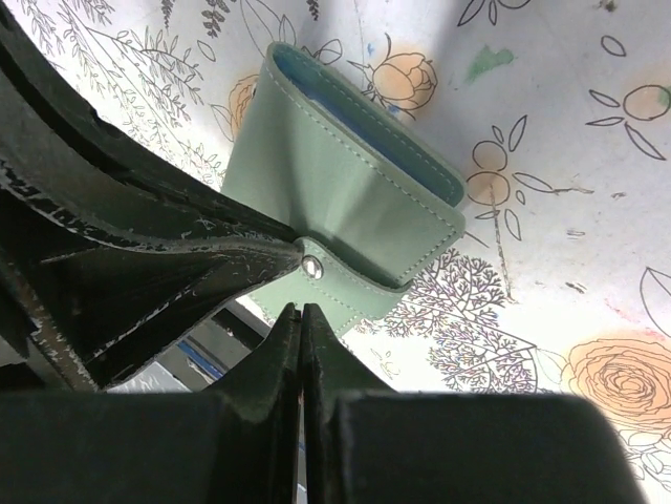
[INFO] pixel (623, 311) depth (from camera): 5 in
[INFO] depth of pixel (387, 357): 8 in
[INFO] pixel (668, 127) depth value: 4 in
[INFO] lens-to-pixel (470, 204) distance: 6 in
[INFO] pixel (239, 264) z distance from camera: 5 in
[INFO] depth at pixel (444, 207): 5 in
